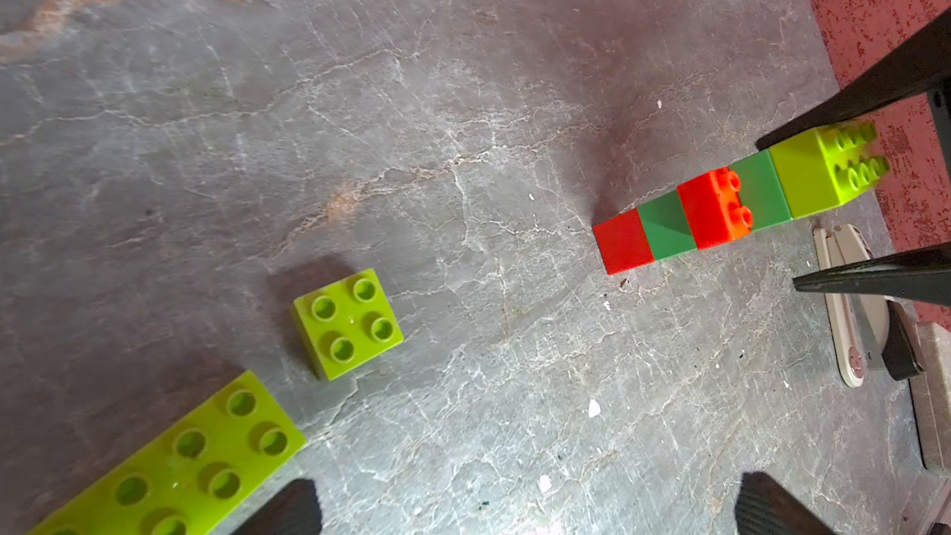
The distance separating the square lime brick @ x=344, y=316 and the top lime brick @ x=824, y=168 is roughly 8 in.
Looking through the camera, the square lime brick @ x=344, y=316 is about 7 in away.
